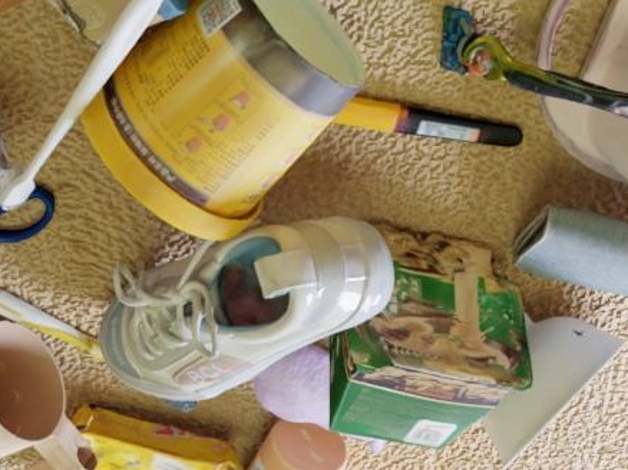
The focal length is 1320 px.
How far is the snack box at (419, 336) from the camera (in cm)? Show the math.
Edge pixels: (434, 233), (434, 449)
Physical size ≈ 13.8 cm
Apparent size = 449 - 233 = 216 px
Depth = focal length * physical size / apparent size = 1320 * 13.8 / 216 = 84.3 cm
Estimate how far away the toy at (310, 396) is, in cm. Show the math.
Edge pixels: (315, 343), (378, 452)
Physical size ≈ 8.7 cm
Apparent size = sqrt((378 - 315)^2 + (452 - 343)^2) = 126 px
Depth = focal length * physical size / apparent size = 1320 * 8.7 / 126 = 91.1 cm
